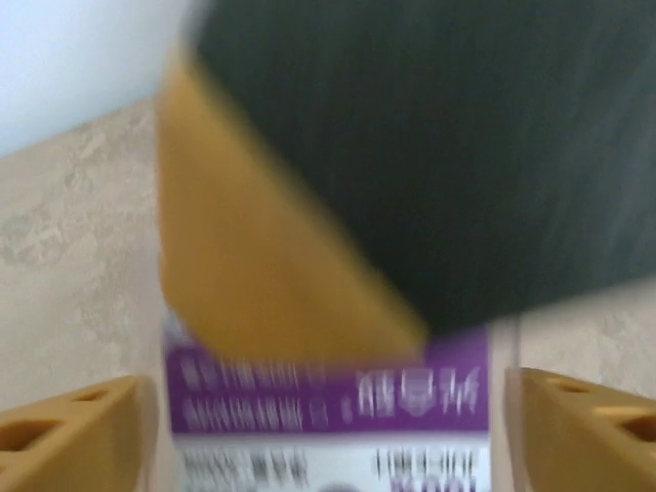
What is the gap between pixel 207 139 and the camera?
1.50 inches

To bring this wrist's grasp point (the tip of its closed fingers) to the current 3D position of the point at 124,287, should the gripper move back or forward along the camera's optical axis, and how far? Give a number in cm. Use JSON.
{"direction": "forward", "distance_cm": 24.7}

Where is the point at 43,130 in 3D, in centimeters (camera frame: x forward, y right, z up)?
(49.4, -35.0, 14.1)

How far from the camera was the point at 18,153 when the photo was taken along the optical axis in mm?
462

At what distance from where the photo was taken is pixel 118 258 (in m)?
0.361

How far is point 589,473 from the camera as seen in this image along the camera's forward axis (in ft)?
0.198

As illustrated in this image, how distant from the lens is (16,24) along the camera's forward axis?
1.381 ft

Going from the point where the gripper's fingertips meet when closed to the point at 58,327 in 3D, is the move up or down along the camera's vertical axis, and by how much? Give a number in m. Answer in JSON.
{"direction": "down", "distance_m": 0.033}

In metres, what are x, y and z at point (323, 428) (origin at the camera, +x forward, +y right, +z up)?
(0.066, 0.000, -0.031)

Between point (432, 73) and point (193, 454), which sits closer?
point (432, 73)

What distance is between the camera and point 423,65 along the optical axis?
0.032 m

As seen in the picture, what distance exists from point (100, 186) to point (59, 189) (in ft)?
0.139

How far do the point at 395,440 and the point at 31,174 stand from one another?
0.511 metres

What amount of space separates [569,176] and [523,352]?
316 mm

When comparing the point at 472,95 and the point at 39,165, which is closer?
the point at 472,95

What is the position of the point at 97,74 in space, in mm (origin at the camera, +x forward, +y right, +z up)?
(501, -286, 214)

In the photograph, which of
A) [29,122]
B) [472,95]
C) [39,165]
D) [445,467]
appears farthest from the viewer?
[29,122]

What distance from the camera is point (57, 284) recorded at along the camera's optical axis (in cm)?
34.3

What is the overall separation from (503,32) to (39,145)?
1.882 ft

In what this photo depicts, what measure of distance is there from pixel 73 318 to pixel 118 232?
0.094 meters

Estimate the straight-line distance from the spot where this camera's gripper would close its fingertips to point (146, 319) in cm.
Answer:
27.1

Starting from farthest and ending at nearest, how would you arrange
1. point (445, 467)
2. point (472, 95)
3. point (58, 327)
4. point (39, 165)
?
point (39, 165) → point (58, 327) → point (445, 467) → point (472, 95)

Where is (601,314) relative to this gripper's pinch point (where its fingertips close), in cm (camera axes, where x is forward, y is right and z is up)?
(23.2, 22.8, -2.4)

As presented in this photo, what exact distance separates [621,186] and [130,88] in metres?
0.617

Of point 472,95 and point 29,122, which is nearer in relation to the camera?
point 472,95

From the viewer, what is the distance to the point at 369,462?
66 mm

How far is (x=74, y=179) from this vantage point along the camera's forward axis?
0.431m
